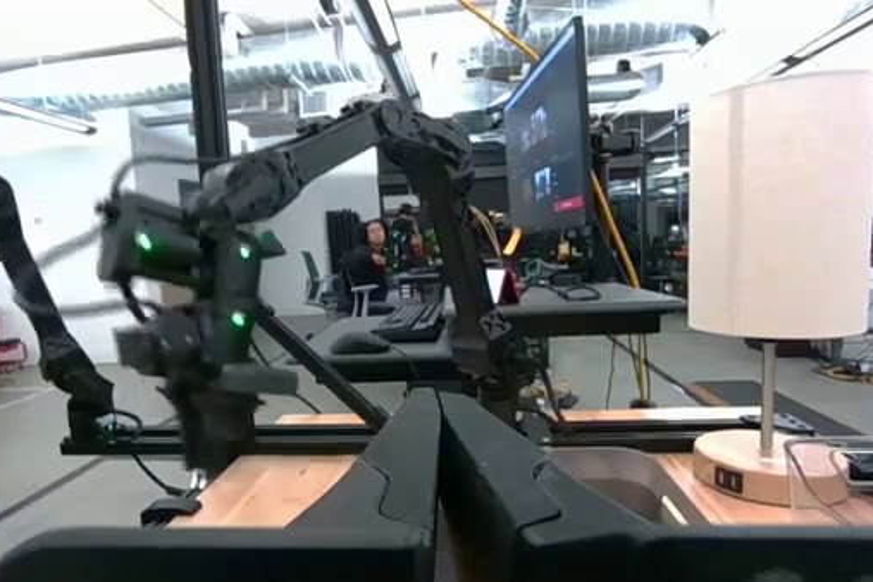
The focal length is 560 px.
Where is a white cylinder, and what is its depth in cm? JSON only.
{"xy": [780, 130], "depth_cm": 50.3}
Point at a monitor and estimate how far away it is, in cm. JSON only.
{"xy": [548, 123], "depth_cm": 118.1}
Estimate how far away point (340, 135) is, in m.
0.556
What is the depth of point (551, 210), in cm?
121.2
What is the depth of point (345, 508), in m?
0.062
